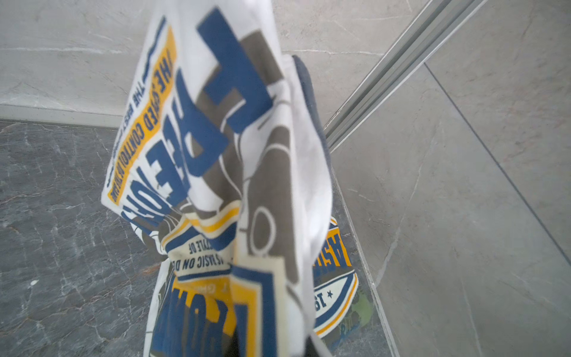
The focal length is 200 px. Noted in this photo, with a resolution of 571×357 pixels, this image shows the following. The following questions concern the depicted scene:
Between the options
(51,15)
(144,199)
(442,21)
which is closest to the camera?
(144,199)

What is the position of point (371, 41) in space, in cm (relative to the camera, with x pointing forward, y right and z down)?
(26.3, 12.4, -16.8)

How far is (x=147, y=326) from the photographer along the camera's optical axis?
0.176 metres

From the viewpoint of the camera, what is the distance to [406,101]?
12.16 inches

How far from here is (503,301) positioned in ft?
0.707

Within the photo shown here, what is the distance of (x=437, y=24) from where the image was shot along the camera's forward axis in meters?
0.254

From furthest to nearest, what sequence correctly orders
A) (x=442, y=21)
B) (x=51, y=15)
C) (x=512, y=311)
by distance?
1. (x=442, y=21)
2. (x=512, y=311)
3. (x=51, y=15)

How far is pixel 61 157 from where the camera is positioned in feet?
0.705

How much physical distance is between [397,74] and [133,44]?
1.134 ft

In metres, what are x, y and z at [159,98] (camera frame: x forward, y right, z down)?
(0.069, -0.041, -0.026)

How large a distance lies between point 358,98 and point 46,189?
1.379 feet

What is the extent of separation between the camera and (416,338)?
27.6 centimetres

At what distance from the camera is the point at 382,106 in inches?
13.55

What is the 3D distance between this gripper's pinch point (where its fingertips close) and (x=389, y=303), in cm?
29.4

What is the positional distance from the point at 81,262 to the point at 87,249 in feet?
0.036

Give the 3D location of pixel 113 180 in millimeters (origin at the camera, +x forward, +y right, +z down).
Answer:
(139, -114, 1)

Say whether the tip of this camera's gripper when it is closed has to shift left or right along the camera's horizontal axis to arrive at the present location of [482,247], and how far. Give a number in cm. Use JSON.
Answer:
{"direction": "right", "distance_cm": 23.8}

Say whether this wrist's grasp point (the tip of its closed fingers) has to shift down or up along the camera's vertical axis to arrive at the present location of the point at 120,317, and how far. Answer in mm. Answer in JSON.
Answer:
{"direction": "down", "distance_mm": 66}

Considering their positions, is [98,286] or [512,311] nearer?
[98,286]

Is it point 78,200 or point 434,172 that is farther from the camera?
point 434,172

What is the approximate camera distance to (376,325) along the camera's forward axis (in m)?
0.279

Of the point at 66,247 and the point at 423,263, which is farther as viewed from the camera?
the point at 423,263

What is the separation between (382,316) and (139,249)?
32.8 centimetres

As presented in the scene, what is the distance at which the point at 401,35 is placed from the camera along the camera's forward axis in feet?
0.865

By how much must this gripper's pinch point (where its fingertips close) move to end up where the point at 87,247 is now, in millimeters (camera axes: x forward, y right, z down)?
(97, -183, 11)

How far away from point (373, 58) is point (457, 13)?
0.098 metres
